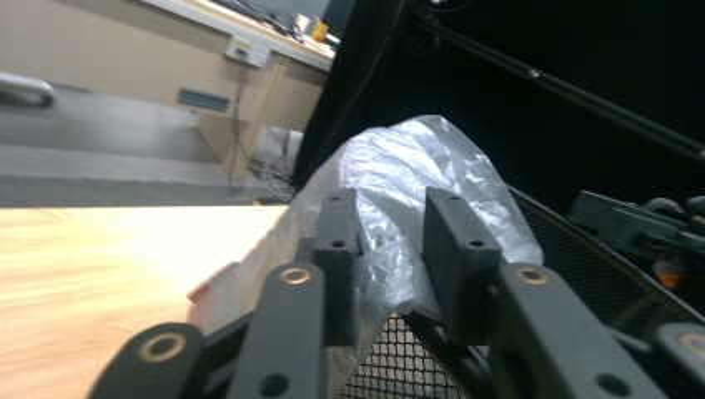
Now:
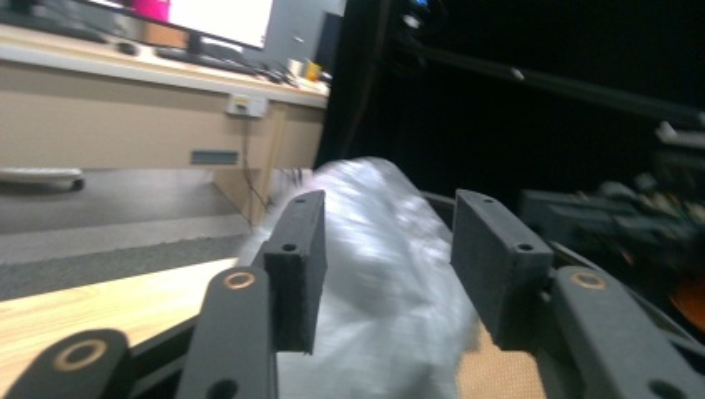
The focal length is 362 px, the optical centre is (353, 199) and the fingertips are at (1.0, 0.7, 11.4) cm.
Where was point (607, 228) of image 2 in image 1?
[671, 238]
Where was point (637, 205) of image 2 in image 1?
[690, 223]
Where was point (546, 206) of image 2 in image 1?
[611, 210]
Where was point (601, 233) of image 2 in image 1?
[664, 242]
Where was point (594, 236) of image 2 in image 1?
[654, 244]
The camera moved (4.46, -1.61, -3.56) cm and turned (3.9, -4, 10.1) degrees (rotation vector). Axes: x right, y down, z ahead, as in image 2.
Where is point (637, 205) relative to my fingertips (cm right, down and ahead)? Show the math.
Same point in image 1: (690, 223)
Lens distortion: small
Corrected for the turn = (690, 223) rotated by (-3.9, 4, -10.1) degrees = (742, 184)
Disparity in x = 742 - 637 = 105 px
Pixels from centre = 742 - 353 = 389 px
Depth = (focal length * move right - pixels from centre * move ahead) / disparity = (362 * 4.46 - 389 * (-3.56)) / 105 = (1614.52 - (-1384.84)) / 105 = 2999.36 / 105 = 28.6 cm
Right of the camera ≈ 22.7 cm
Down from the camera ≈ 0.5 cm
From the fingertips = (right, down, depth) - fingertips = (22.7, 0.5, 28.6) - (1.0, 0.7, 11.4) = (21.7, -0.2, 17.2) cm
Would the fingertips close on that exact spot? no
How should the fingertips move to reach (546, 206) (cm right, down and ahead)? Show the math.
Same point in image 1: (611, 210)
Lens distortion: small
Corrected for the turn = (611, 210) rotated by (-3.9, 4, -10.1) degrees = (651, 186)
Disparity in x = 651 - 546 = 105 px
Pixels from centre = 651 - 353 = 298 px
Depth = (focal length * move right - pixels from centre * move ahead) / disparity = (362 * 4.46 - 298 * (-3.56)) / 105 = (1614.52 - (-1060.88)) / 105 = 2675.4 / 105 = 25.5 cm
Right of the camera = (x - centre x) * depth / focal length = (546 - 353) * 25.5 / 362 = 13.6 cm
Down from the camera = (y - centre y) * depth / focal length = (206 - 199) * 25.5 / 362 = 0.5 cm
From the fingertips = (right, down, depth) - fingertips = (13.6, 0.5, 25.5) - (1.0, 0.7, 11.4) = (12.6, -0.2, 14.1) cm
Would the fingertips close on that exact spot? no
